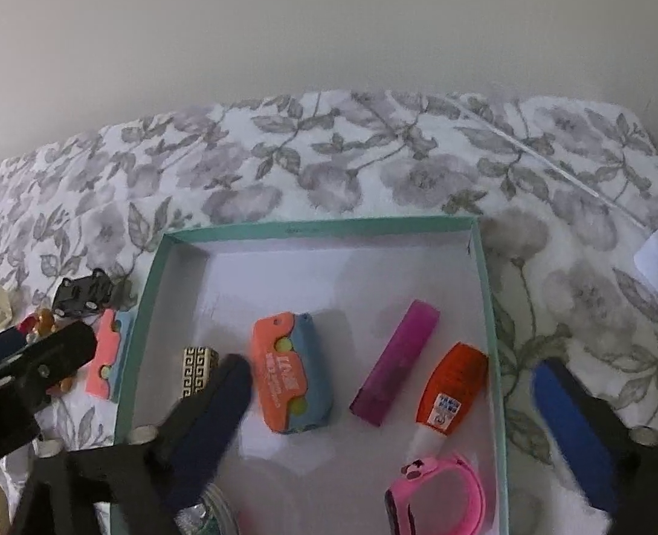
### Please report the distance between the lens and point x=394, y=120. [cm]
32.8 centimeters

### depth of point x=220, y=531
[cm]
15.6 centimeters

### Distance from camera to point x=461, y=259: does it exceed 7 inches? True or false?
True

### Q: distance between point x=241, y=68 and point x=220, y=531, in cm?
42.0 centimeters

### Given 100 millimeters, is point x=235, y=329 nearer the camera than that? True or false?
False

